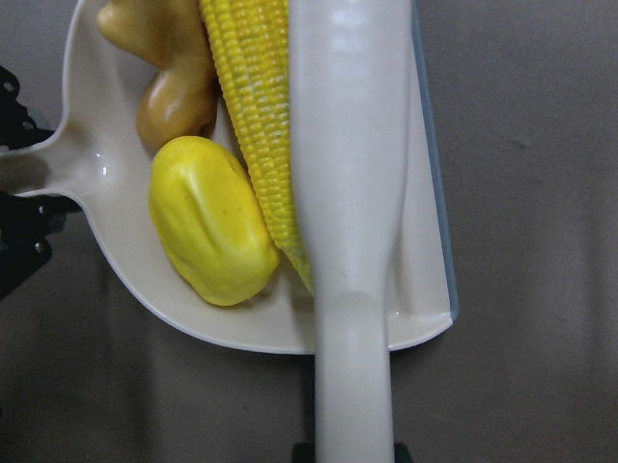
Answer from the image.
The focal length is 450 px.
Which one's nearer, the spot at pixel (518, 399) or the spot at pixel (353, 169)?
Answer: the spot at pixel (353, 169)
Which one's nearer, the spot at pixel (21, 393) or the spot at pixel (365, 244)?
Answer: the spot at pixel (365, 244)
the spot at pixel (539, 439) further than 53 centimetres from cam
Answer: no
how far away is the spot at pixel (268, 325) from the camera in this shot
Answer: 25.3 centimetres
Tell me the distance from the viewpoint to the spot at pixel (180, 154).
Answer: 22.2 centimetres
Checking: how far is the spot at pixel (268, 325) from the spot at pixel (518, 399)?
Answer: 14.2 centimetres
